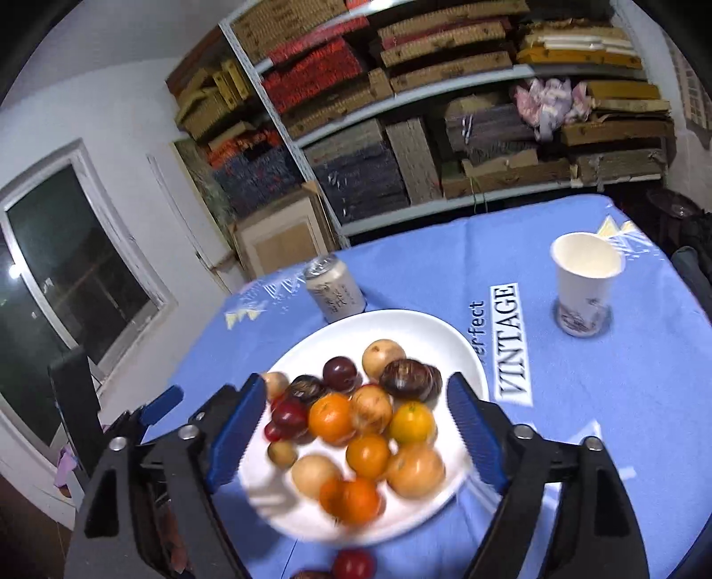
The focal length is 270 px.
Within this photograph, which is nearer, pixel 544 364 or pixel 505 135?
pixel 544 364

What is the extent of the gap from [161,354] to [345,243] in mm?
1146

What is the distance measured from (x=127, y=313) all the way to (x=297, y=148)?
1208mm

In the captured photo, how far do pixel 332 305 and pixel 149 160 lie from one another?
1532mm

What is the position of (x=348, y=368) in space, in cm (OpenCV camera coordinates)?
(-0.9, 6.4, 27.1)

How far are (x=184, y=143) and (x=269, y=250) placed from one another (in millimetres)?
915

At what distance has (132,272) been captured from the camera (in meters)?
1.066

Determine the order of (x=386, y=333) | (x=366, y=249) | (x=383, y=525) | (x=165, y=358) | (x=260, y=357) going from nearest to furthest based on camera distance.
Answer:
(x=383, y=525)
(x=386, y=333)
(x=260, y=357)
(x=366, y=249)
(x=165, y=358)

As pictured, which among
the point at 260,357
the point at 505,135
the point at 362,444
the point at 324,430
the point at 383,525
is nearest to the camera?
the point at 383,525

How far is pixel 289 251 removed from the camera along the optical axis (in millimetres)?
1401

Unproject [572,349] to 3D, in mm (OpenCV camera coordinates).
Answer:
(206, 44, 202)

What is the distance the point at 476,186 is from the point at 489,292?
94.5cm

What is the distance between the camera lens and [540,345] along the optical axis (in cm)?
22.6

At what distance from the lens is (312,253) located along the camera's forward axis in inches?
53.56

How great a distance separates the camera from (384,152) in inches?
42.95

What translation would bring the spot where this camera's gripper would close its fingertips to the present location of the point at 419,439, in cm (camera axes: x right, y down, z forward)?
(4.6, 6.5, 5.6)

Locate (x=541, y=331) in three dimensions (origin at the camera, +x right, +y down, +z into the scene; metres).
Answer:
(0.189, 0.028, 0.237)

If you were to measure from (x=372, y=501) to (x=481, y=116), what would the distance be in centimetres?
125.3

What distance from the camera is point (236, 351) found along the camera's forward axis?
1.525 ft

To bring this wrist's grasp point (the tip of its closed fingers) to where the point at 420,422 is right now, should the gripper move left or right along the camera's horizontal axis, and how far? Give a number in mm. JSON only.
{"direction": "right", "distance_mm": 46}

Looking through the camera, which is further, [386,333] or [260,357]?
[260,357]

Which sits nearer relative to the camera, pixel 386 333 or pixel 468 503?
pixel 468 503

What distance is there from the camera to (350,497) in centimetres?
15.4

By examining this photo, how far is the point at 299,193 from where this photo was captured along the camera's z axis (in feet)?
4.137

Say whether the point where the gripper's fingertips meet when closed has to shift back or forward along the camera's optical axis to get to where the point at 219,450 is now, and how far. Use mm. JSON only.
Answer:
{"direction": "back", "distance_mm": 65}

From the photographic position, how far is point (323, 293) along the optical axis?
1.186 ft

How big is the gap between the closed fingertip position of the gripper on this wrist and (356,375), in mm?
150
